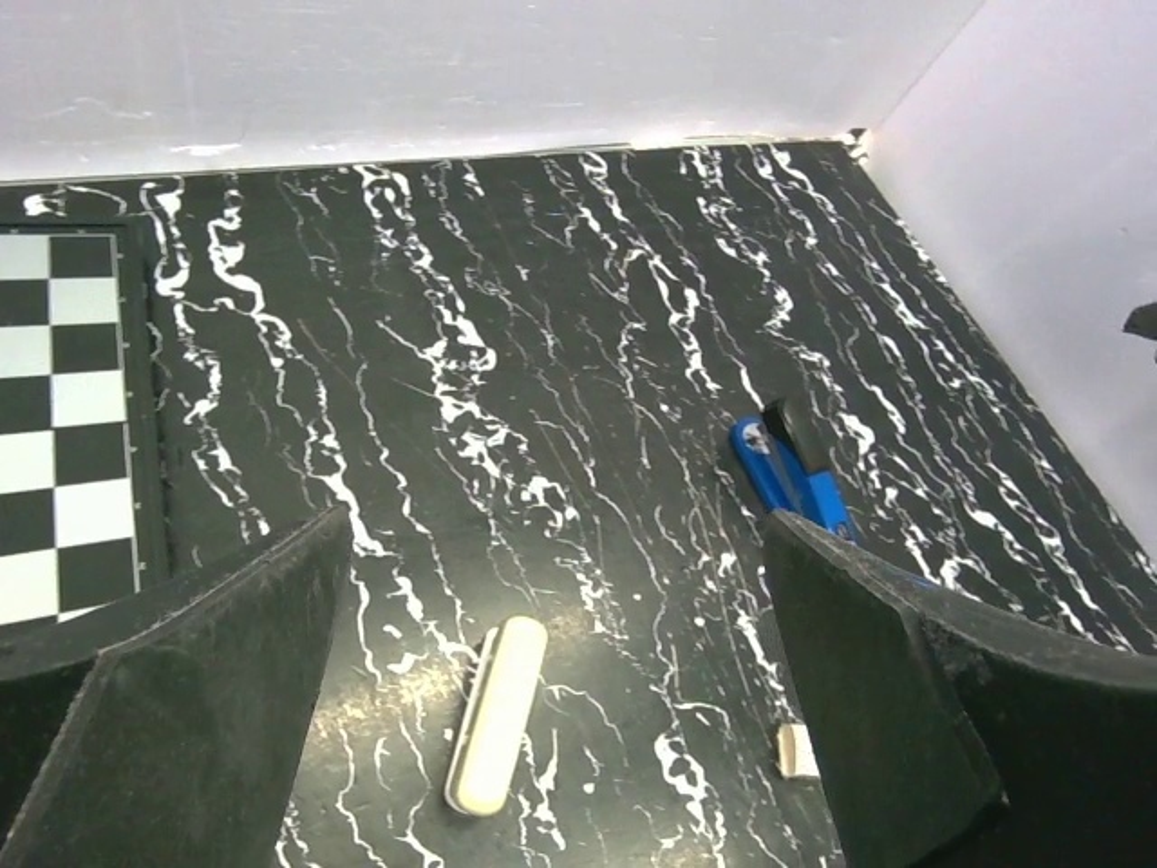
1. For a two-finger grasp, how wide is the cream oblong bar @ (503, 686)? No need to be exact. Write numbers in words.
Three centimetres
